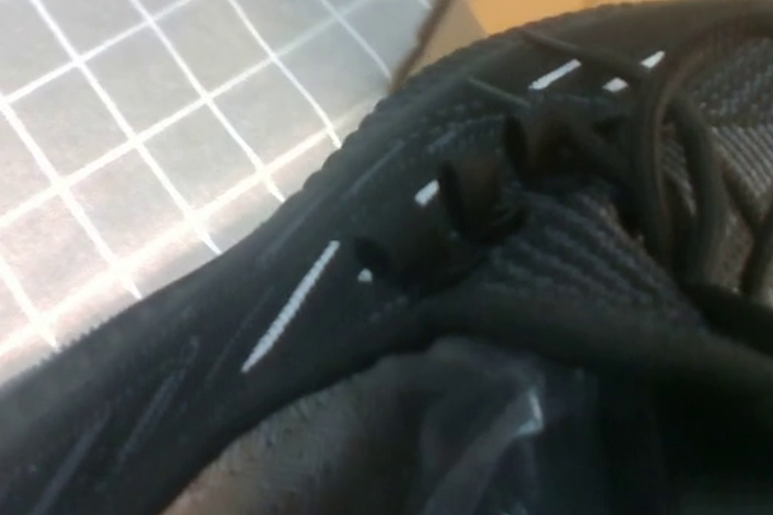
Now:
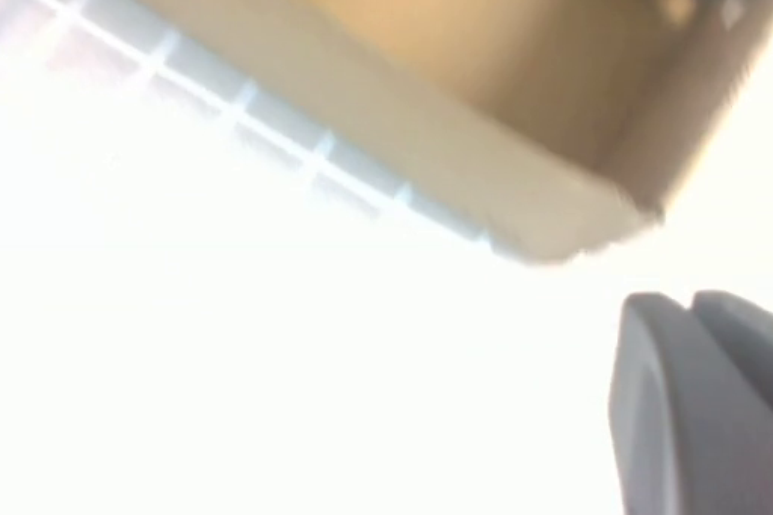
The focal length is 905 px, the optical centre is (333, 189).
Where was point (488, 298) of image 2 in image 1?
out of view
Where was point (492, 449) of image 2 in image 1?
out of view
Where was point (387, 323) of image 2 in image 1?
out of view
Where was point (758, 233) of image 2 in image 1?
out of view
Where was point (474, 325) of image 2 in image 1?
out of view
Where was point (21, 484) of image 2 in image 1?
out of view
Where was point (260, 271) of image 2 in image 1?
out of view
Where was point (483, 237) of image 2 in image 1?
out of view
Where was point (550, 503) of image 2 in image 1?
out of view
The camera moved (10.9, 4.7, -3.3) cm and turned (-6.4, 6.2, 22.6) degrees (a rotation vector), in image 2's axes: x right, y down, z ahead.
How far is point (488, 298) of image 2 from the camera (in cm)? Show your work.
Same point in image 1: out of view, so can't triangulate
Depth by eye ≈ 45.3 cm
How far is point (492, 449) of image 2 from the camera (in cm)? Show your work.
Same point in image 1: out of view, so can't triangulate
Depth by eye ≈ 43.5 cm
